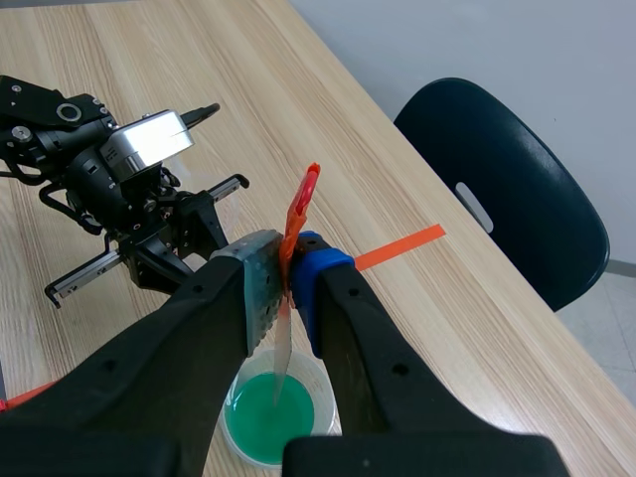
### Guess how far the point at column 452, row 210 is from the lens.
The point at column 452, row 210 sits 59.1cm from the camera.

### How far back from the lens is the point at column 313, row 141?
The camera is separated from the point at column 313, row 141 by 61.4cm.

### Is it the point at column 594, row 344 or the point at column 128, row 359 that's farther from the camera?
Out of the point at column 594, row 344 and the point at column 128, row 359, the one further from the camera is the point at column 594, row 344.

